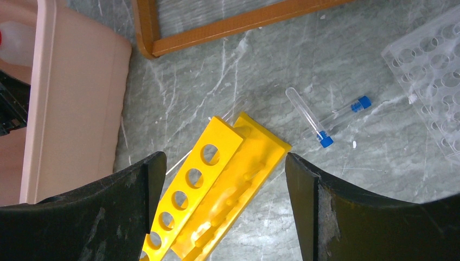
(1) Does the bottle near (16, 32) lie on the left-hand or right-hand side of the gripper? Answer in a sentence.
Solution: I'm going with left.
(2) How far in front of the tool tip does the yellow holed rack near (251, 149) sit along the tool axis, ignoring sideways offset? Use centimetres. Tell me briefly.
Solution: Approx. 9.3 cm.
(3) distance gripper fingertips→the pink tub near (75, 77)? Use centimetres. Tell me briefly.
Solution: 24.4 cm.
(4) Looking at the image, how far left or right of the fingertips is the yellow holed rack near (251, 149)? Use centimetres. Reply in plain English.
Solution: 2.7 cm right to line up with the yellow holed rack near (251, 149).
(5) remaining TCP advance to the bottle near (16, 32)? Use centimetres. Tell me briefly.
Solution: 22.4 cm along the approach axis.
